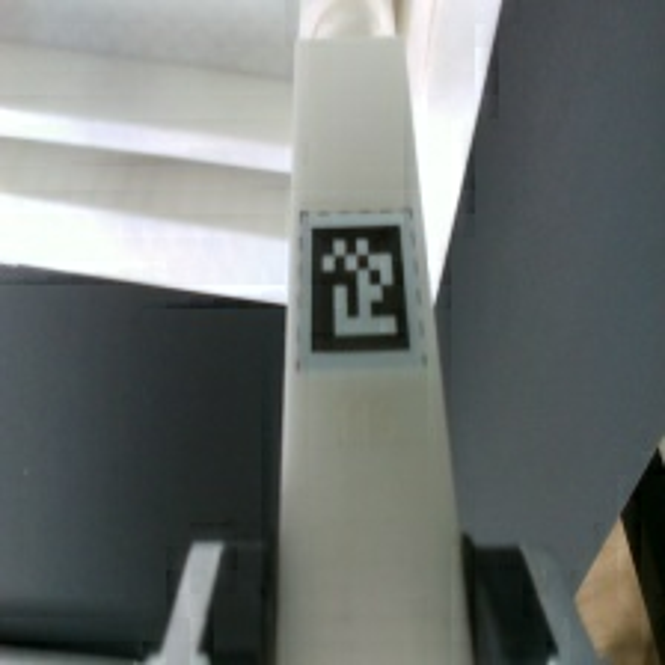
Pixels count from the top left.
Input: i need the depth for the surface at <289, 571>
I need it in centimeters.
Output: 7.5 centimeters
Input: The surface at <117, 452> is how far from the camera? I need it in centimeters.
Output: 28.9 centimeters
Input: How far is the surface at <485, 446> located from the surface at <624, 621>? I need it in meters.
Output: 1.806 meters
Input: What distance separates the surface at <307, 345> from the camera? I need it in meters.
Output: 0.087 meters
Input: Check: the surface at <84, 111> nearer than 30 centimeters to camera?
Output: yes
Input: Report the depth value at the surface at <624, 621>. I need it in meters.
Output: 1.711 meters
